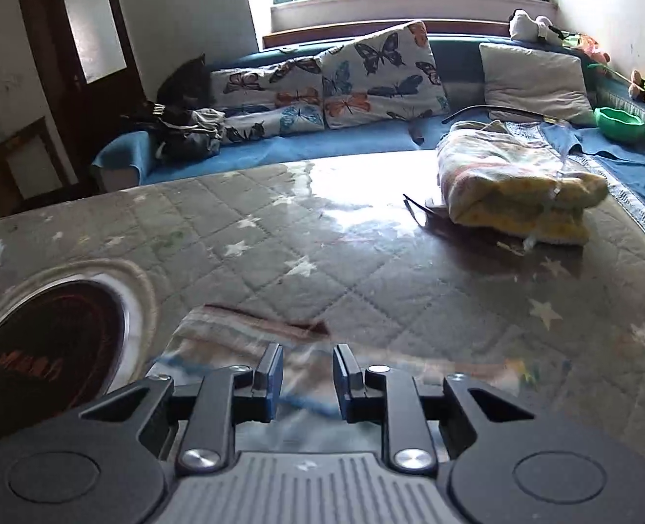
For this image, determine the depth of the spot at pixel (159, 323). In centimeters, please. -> 27.3 cm
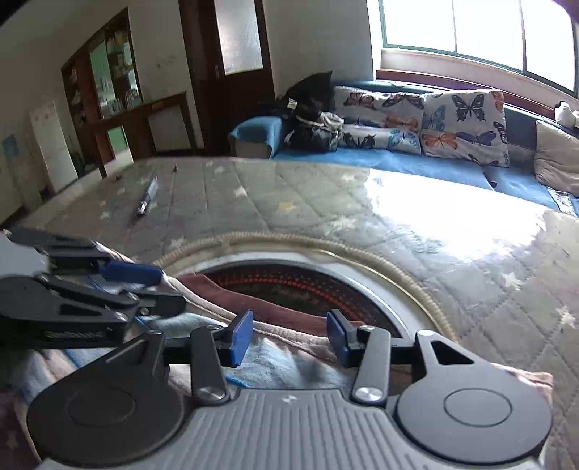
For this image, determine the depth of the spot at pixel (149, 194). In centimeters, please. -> 38.6 cm
